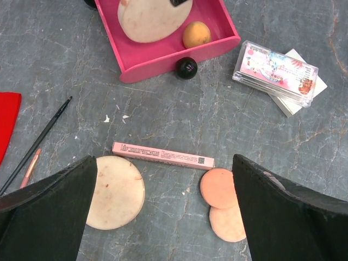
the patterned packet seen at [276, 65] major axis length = 117 mm
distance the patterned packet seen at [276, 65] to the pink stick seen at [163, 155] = 207 mm
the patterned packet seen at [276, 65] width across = 62 mm
